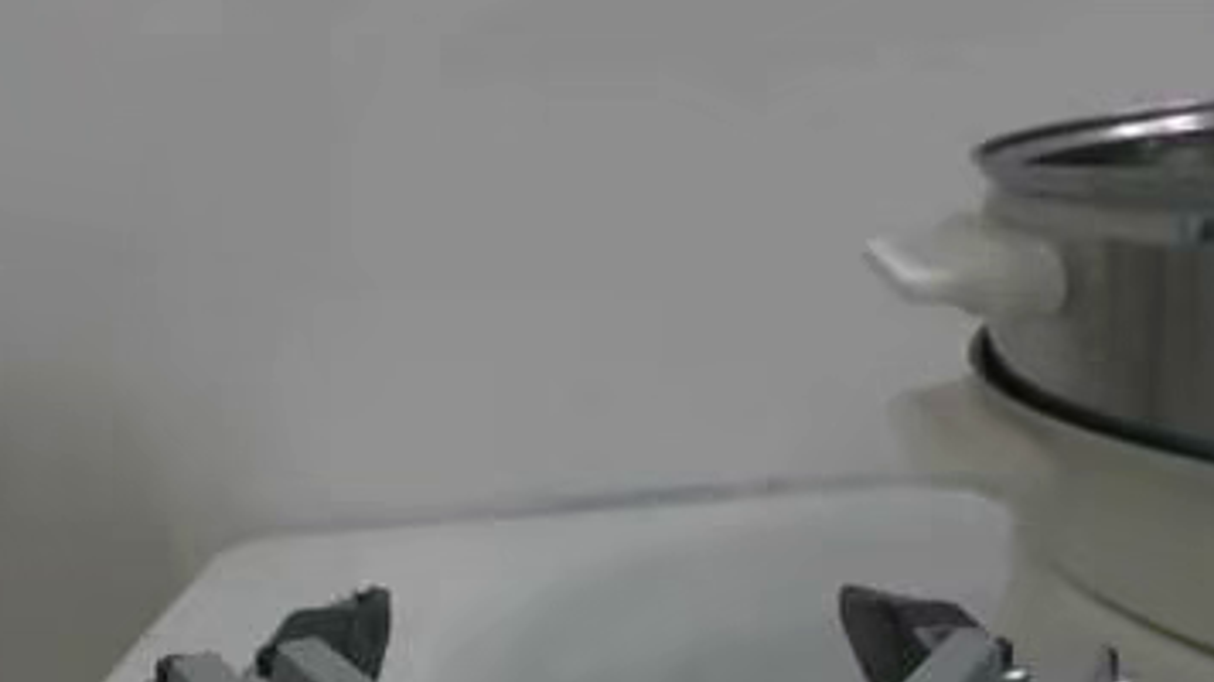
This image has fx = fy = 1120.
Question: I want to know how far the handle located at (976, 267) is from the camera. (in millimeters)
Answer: Approximately 329 mm.

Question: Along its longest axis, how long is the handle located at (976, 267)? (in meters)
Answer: 0.055 m end to end.

